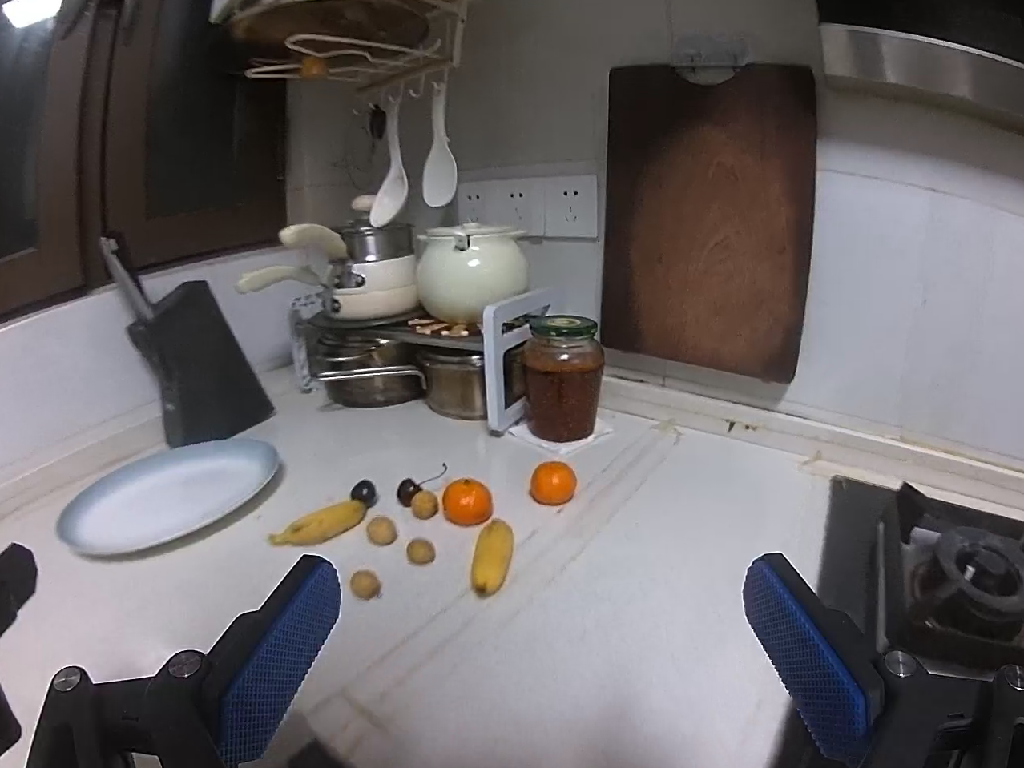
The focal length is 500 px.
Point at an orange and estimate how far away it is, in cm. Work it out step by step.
Location: (468, 500)
Edge pixels: (441, 502), (493, 502)
Size in pixels = 493 − 441 = 52 px
Actual size ≈ 5.0 cm
Depth = focal length × actual size ÷ size in pixels = 500 × 5.0 ÷ 52 = 48.1 cm
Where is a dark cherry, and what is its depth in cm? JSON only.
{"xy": [364, 492], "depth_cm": 47.9}
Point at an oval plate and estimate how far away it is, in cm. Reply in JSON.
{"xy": [169, 498], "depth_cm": 46.5}
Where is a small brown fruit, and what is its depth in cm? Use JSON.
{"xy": [425, 503], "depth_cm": 46.6}
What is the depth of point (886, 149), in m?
0.403
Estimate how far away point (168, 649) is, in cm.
27.4
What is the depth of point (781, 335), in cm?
53.5
